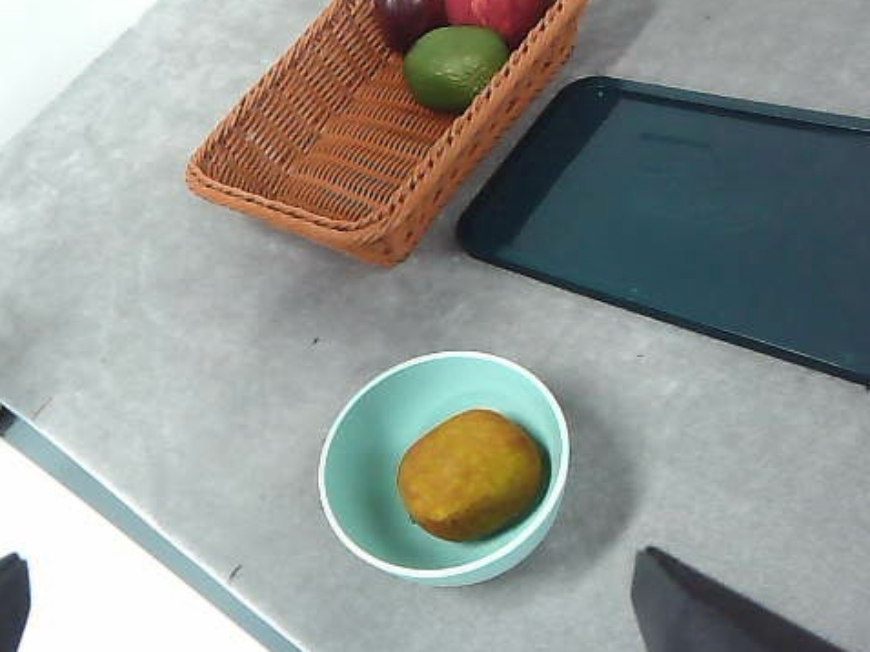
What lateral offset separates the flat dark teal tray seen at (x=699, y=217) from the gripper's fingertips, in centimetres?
right: 21.0 cm

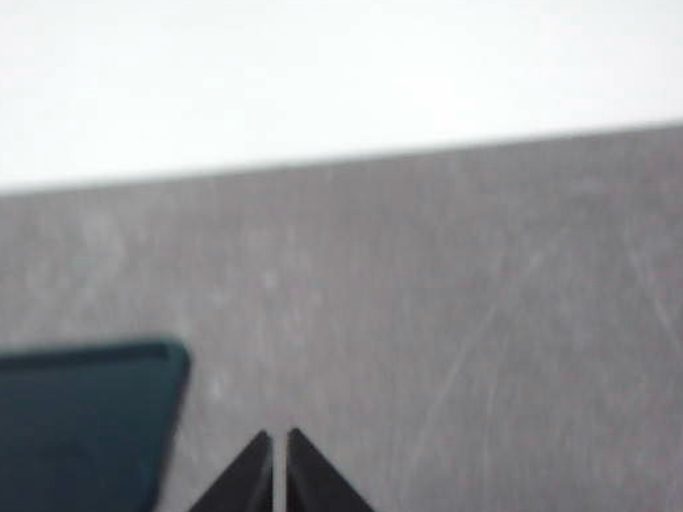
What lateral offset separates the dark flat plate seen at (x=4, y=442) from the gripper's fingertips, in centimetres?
left: 16.2 cm

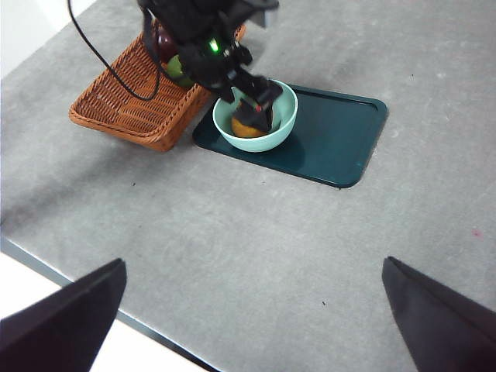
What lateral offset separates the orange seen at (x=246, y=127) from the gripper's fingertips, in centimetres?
left: 1.1 cm

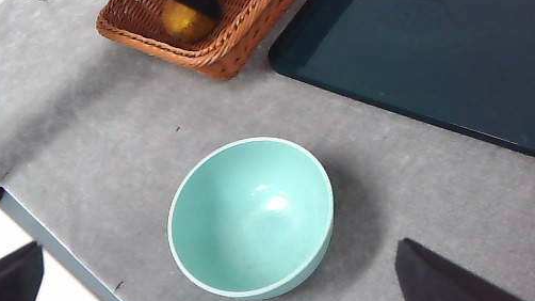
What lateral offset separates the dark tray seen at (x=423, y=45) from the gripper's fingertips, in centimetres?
right: 17.5 cm

